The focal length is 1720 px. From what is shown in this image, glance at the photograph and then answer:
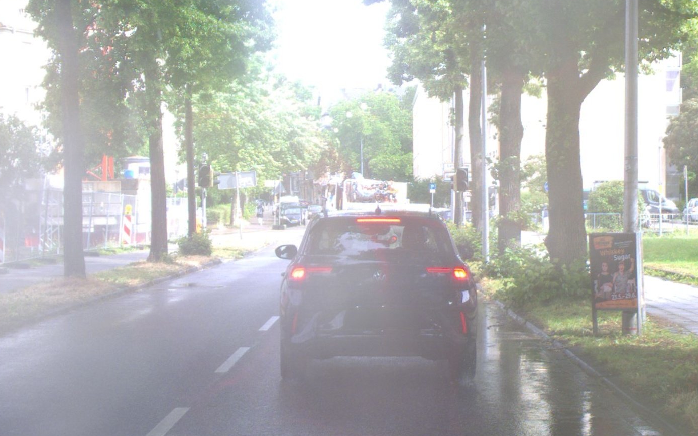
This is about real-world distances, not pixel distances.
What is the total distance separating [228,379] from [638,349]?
4.68 metres

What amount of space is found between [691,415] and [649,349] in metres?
6.54

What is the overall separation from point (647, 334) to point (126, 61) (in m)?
26.0

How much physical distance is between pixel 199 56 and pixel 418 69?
20.2 meters

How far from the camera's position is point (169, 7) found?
42.7 meters

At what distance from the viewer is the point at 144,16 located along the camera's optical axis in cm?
4230

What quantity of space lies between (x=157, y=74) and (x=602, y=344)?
80.9ft

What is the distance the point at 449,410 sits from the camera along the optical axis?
14541mm

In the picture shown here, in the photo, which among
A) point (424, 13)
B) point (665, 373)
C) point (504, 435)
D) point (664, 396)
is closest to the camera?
point (504, 435)

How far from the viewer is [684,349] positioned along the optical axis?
18552mm

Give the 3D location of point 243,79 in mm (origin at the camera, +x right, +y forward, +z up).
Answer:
(-2848, 46765, 3735)

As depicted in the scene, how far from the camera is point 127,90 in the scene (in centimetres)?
4386

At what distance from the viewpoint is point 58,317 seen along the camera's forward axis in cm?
2604

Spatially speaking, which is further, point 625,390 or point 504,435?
point 625,390

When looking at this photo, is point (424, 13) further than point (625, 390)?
Yes

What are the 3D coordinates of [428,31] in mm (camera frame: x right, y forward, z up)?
(2356, 51124, 5515)

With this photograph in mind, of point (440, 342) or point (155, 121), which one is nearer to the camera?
point (440, 342)

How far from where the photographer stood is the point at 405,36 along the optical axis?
2321 inches

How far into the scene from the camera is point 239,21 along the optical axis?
46303mm

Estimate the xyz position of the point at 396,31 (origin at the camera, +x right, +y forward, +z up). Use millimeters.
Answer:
(1629, 58854, 6330)

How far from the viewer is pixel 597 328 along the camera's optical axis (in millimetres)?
22002

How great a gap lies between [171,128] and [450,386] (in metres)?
31.2

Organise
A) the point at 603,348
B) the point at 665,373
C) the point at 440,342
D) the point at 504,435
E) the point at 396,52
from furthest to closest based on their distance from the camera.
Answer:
the point at 396,52
the point at 603,348
the point at 665,373
the point at 440,342
the point at 504,435
